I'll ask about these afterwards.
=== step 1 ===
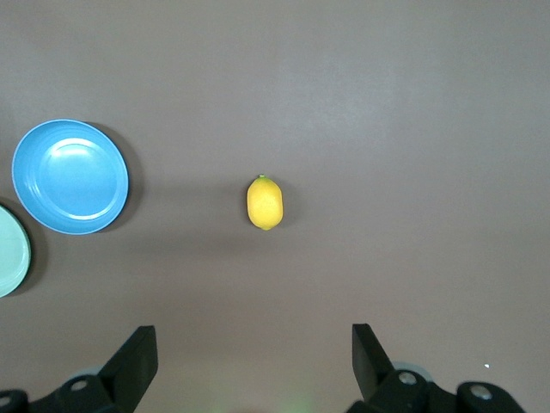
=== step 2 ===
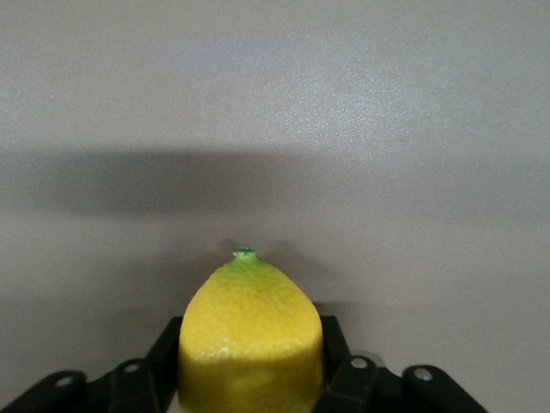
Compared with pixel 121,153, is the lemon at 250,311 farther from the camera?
no
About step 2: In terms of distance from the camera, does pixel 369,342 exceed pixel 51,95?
yes
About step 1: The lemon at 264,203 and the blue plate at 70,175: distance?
about 35.5 centimeters
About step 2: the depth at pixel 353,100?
about 14.4 centimeters
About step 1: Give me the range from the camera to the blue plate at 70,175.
about 58.7 centimeters
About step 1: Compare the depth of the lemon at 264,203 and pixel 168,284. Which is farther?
pixel 168,284
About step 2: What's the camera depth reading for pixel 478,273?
about 16.0 centimeters
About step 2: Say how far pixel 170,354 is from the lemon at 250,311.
about 3.7 centimeters
